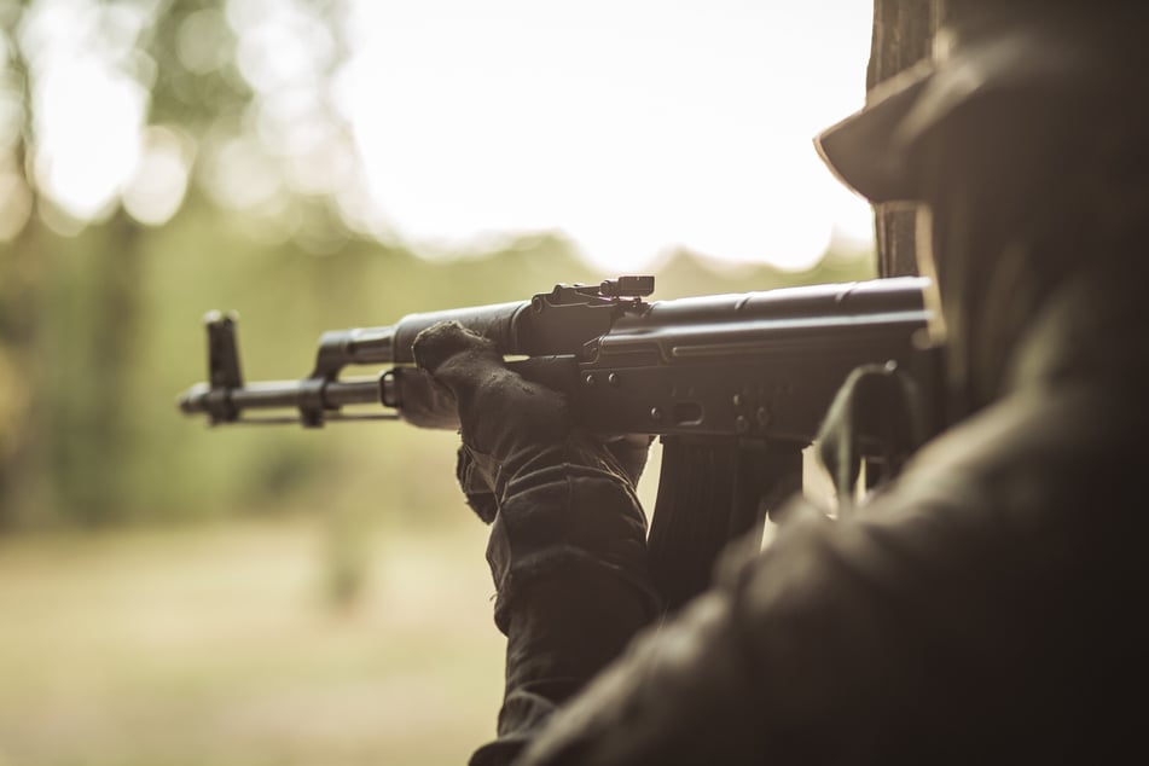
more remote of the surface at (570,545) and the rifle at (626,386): The rifle at (626,386).
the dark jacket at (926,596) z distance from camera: 0.772m.
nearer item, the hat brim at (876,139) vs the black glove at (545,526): The hat brim.
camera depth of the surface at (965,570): 0.770m.
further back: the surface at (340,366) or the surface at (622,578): The surface at (340,366).
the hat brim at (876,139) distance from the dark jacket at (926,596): 0.299m.
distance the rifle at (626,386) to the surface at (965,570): 0.558m.
